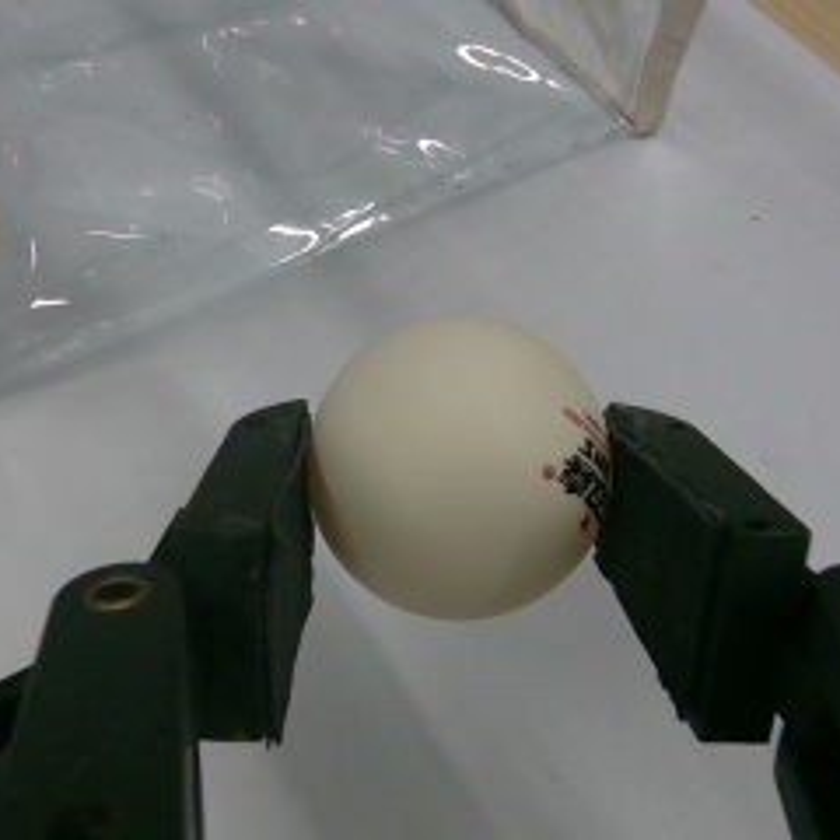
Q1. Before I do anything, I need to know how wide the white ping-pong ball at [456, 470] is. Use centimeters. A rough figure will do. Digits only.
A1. 3

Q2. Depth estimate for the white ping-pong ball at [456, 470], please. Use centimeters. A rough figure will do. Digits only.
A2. 8

